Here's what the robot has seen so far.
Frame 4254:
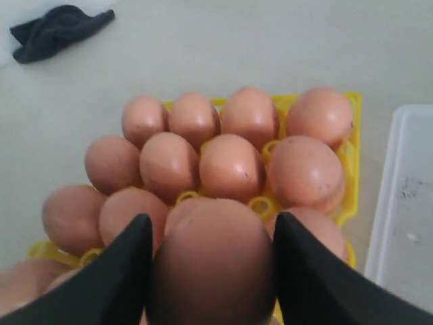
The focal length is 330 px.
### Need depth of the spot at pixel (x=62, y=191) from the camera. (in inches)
8.8 inches

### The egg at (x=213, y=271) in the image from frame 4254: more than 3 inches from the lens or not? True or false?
true

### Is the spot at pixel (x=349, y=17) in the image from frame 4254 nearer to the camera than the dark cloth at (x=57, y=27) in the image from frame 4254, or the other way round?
the spot at pixel (x=349, y=17) in the image from frame 4254

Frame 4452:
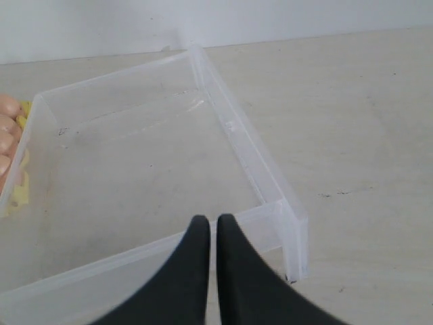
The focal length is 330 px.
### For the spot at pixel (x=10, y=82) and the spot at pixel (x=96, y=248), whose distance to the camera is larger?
the spot at pixel (x=10, y=82)

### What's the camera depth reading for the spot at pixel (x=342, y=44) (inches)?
22.9 inches

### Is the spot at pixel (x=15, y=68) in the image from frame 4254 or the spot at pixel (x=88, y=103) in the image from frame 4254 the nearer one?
the spot at pixel (x=88, y=103) in the image from frame 4254

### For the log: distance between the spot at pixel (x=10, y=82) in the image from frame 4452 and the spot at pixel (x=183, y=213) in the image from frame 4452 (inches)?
20.9 inches

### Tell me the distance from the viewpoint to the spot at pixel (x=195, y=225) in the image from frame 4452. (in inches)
4.2 inches

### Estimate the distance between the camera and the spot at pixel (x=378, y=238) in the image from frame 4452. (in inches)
11.4 inches

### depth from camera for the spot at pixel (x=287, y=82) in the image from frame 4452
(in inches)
20.2 inches

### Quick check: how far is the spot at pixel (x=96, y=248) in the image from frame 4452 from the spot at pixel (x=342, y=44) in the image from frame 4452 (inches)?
19.9 inches

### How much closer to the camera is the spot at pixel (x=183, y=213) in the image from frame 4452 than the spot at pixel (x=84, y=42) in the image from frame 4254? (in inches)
12.3 inches

